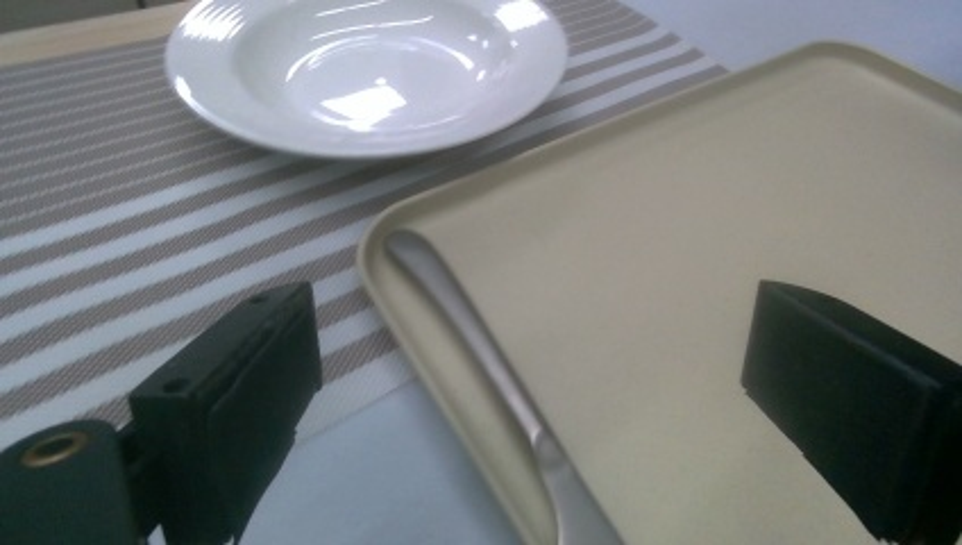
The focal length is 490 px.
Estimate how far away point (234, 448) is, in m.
0.07
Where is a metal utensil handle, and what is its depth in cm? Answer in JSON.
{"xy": [404, 253], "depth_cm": 21.2}
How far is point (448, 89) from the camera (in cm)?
28.6
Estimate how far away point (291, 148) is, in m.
0.21
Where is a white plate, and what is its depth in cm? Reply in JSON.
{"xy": [330, 78], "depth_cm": 29.0}
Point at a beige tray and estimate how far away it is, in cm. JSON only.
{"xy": [779, 175], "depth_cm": 26.6}
